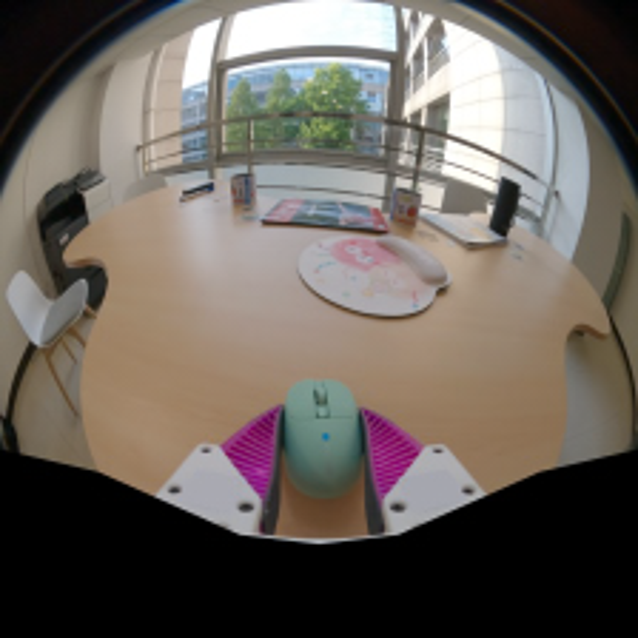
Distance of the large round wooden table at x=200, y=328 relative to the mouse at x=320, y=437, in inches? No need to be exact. 8
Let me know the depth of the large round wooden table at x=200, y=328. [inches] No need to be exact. 11
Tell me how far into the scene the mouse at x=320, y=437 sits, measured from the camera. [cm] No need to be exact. 13
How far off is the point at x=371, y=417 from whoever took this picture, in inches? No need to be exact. 5
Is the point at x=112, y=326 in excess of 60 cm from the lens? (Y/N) N.
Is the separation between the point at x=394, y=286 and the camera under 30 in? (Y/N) Y.
